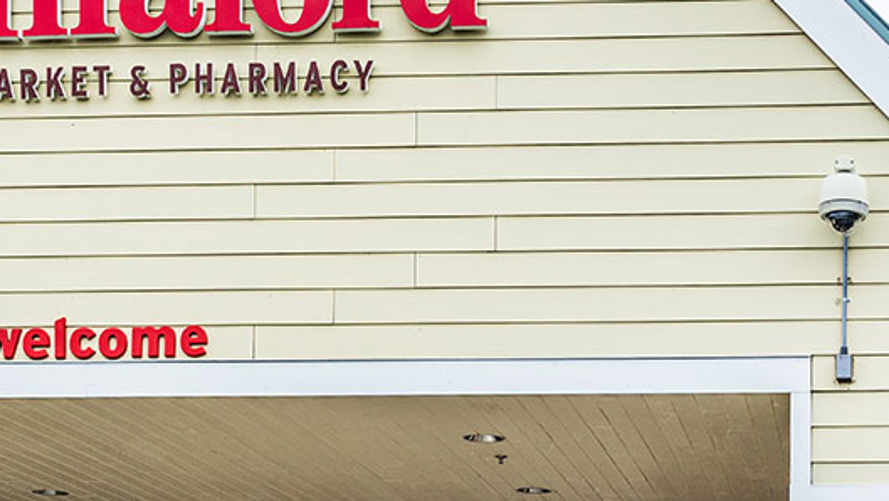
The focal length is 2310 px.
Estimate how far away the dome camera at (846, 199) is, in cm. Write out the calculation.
Edge pixels: (844, 157), (844, 233)
True size ≈ 37.5 cm
Size in pixels = 233 - 157 = 76 px
Distance from the camera = focal length · true size / size in pixels = 2310 · 37.5 / 76 = 1139.8 cm
